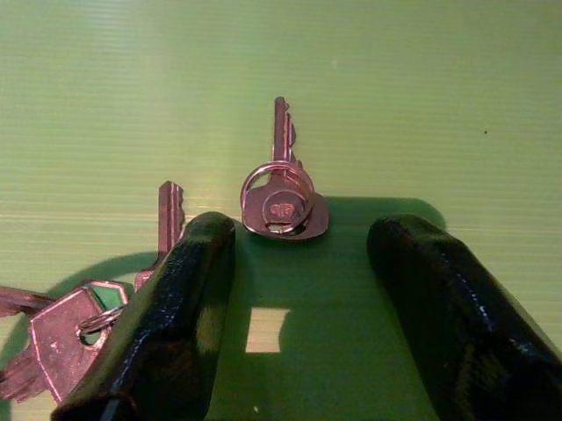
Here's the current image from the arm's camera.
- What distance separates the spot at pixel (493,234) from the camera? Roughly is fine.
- About 5 in.
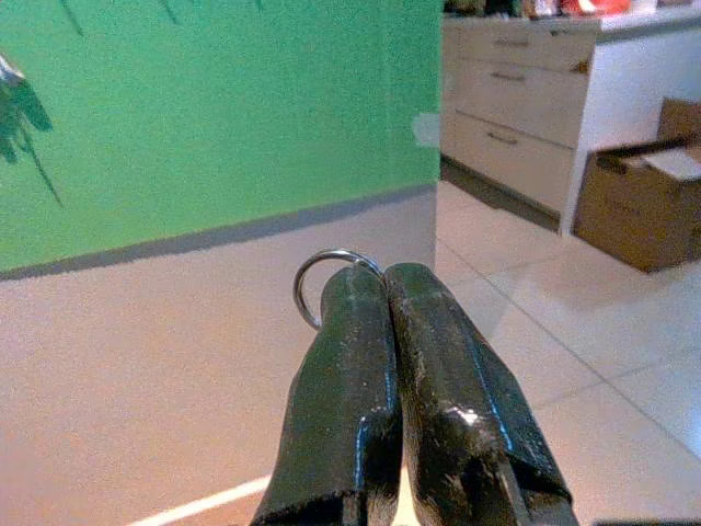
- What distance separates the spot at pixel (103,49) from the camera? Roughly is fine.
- About 18 in.
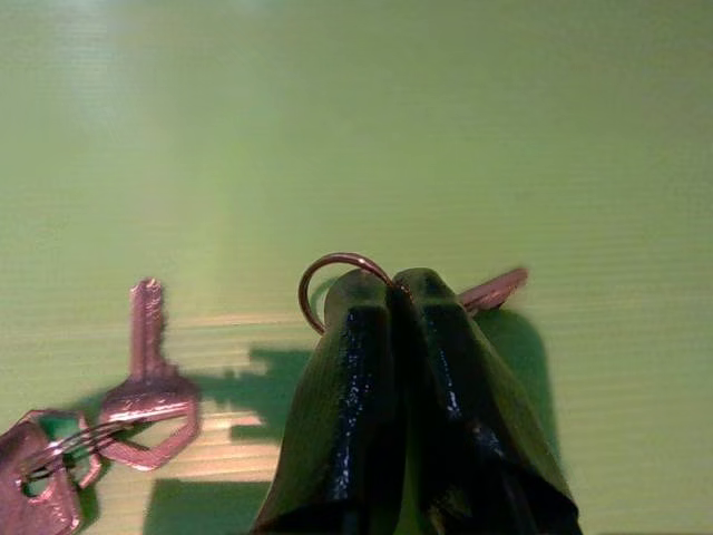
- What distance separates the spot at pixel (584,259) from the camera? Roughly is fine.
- About 5 in.
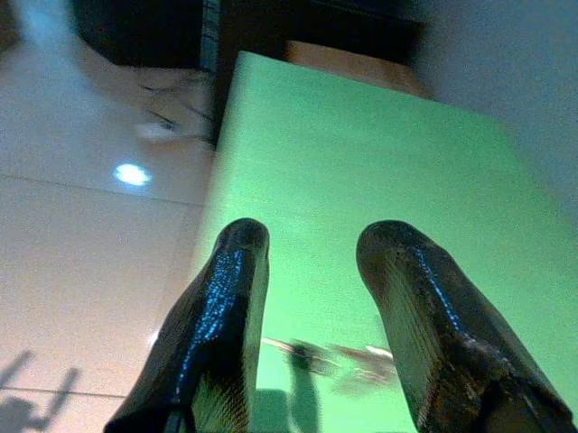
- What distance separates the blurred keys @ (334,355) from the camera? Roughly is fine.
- About 11 in.
